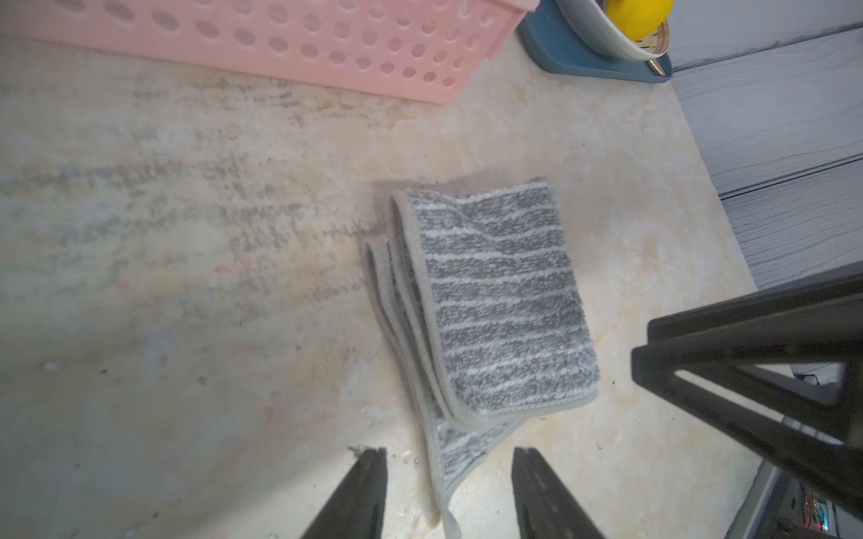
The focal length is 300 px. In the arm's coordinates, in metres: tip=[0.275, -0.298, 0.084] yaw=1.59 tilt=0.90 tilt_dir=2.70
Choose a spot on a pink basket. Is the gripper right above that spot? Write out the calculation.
Pink basket: at (409, 49)
Where the gripper would land: (372, 424)
Error right in the image ≈ -0.003 m
Error up in the image ≈ 0.188 m
Image right, in the arm's axes = (cos(yaw), sin(yaw)) = (cos(1.59), sin(1.59)) = (-0.019, 1.000)
Image up, in the arm's axes = (-sin(yaw), cos(yaw)) = (-1.000, -0.019)
Move = error right × image right + error up × image up = -0.003 × (-0.019, 1.000) + 0.188 × (-1.000, -0.019) = (-0.188, -0.007) m
Target = tip + move = (0.275, -0.298) + (-0.188, -0.007) = (0.087, -0.305) m
Length of the move = √((-0.188)² + (-0.007)²) = 0.188 m
Lined up (within 0.02 m)? 0.188 ≥ 0.02, so no
